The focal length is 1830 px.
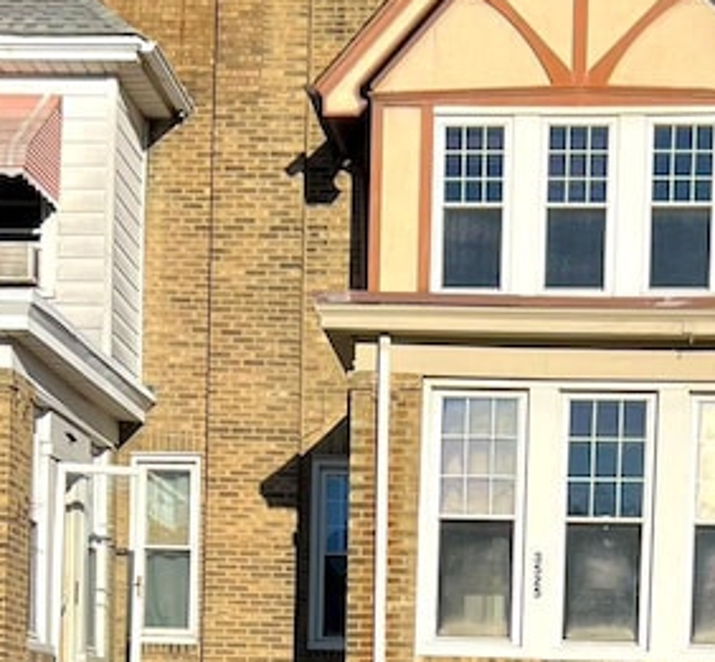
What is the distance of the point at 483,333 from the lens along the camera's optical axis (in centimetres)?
1450

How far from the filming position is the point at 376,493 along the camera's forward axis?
1455 centimetres

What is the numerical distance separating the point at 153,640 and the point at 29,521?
9.85 feet

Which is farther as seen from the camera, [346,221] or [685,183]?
[346,221]

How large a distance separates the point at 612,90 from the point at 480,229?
158 centimetres

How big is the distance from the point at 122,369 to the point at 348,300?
3578mm

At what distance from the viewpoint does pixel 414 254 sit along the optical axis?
1516cm

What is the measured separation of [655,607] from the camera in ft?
47.0

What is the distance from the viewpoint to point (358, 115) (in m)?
15.7

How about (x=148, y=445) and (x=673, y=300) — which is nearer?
(x=673, y=300)

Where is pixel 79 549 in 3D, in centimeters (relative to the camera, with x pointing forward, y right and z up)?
(1694, -256, -201)

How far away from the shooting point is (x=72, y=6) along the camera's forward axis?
57.4 ft

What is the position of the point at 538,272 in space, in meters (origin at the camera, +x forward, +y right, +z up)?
(15.08, 1.49, 0.48)

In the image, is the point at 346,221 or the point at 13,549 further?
the point at 346,221

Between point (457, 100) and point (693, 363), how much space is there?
299 centimetres

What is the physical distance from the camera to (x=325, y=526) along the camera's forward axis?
17616 millimetres

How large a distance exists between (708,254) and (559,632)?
130 inches

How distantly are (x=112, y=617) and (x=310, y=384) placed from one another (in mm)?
2977

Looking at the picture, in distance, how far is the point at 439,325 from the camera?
14.5 meters

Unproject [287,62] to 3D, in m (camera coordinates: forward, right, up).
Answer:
(18.15, -0.68, 2.62)

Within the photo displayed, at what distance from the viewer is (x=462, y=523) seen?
1471 centimetres
